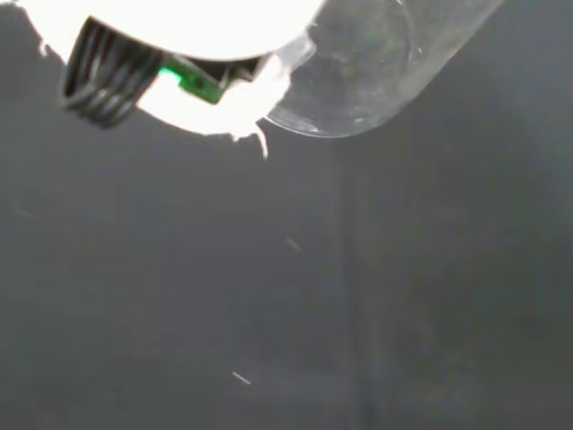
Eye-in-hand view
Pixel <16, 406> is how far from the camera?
Approximately 230 mm.
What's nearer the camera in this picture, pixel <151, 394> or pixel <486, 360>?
Pretty sure it's pixel <151, 394>.
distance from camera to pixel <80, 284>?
Approximately 254 mm.
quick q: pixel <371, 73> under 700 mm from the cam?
Yes.
